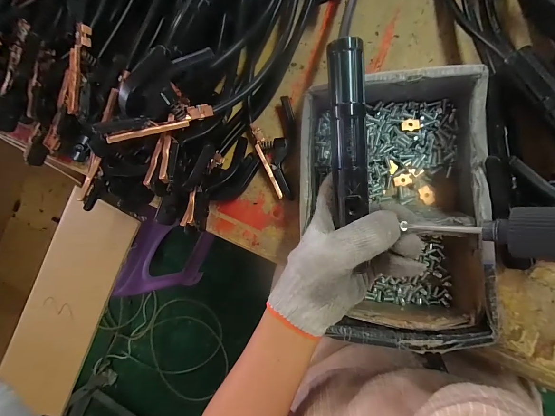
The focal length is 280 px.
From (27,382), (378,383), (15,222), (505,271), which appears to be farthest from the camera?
(15,222)

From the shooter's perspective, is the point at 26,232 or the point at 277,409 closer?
the point at 277,409

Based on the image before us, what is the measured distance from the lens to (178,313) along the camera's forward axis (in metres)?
1.243

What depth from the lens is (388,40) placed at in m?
0.332

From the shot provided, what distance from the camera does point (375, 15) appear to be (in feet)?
1.100

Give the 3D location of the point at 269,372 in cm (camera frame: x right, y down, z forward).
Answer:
(-0.8, 14.9, 25.6)

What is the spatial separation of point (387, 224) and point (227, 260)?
3.638ft

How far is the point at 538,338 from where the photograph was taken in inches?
11.83

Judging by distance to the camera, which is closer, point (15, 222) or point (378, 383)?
point (378, 383)

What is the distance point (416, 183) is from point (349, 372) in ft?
0.720

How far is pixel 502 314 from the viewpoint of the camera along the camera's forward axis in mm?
305

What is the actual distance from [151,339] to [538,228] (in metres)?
1.350

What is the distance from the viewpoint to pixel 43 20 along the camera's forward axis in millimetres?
360

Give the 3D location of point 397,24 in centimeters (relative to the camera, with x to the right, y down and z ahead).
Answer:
(14.0, -21.4, 33.1)

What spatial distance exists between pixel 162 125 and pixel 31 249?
80.8 centimetres

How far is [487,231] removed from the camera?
180mm

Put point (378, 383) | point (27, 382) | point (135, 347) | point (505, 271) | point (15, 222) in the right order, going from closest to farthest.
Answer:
1. point (378, 383)
2. point (505, 271)
3. point (27, 382)
4. point (15, 222)
5. point (135, 347)

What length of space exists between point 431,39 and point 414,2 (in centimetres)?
5.0

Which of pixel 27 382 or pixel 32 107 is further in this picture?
pixel 27 382

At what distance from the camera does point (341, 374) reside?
0.298 m

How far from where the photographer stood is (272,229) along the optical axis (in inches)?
13.76

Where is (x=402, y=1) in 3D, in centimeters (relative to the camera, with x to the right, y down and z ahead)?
(14.6, -24.1, 33.1)

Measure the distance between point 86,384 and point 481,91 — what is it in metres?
1.604
